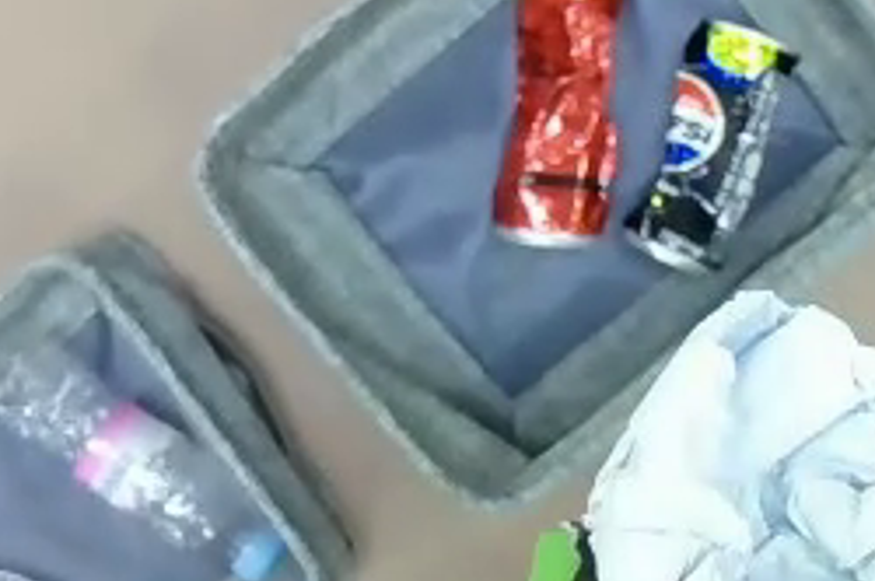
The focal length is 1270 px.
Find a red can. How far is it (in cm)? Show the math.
Location: (551, 201)
Edges: (516, 103), (610, 114)
Span in the image = √((610 − 516)² + (114 − 103)²) = 95 px
Real span ≈ 4.4 cm
Distance = focal length × real span ÷ span in the image = 1270 × 4.4 ÷ 95 = 58.8 cm
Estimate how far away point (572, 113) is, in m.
0.569
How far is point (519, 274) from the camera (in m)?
0.623
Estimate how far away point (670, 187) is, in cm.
57.0
